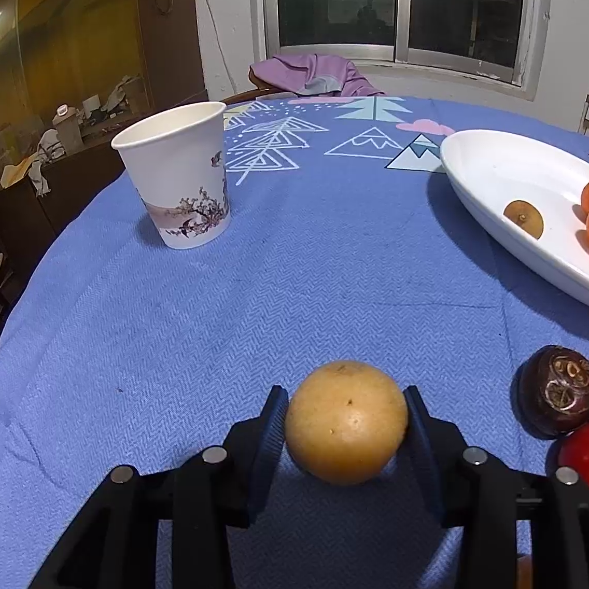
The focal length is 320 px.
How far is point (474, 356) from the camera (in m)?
0.140
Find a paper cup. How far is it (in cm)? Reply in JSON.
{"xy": [172, 152], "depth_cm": 13.5}
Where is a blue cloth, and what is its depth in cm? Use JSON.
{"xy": [132, 351], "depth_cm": 13.6}
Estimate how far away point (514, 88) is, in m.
0.951
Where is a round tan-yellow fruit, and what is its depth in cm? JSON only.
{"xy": [346, 421], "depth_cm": 9.4}
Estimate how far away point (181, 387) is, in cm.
12.6
